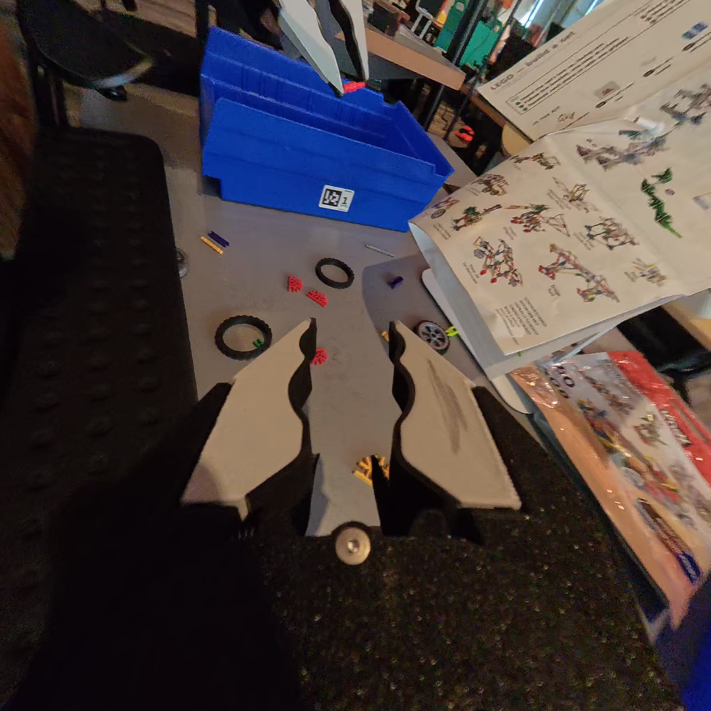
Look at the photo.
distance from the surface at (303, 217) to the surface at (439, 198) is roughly 33.6 centimeters
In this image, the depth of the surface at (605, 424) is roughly 36.3 centimeters.
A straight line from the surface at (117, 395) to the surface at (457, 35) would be 127.2 centimeters long.
